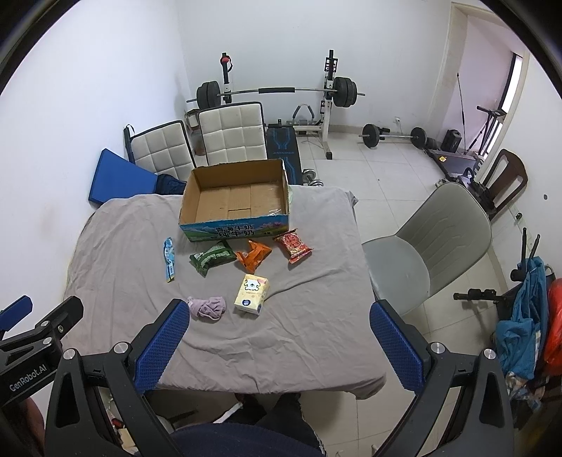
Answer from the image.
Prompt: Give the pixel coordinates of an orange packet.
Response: (254, 259)

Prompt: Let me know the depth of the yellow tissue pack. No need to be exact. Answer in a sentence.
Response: The camera is 21 inches from the yellow tissue pack.

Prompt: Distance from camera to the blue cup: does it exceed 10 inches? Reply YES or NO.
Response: I don't see the blue cup anywhere in the frame.

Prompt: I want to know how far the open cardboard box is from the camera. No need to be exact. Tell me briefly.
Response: 30 inches or so.

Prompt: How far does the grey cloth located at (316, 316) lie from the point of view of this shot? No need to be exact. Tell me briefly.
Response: 21 inches or so.

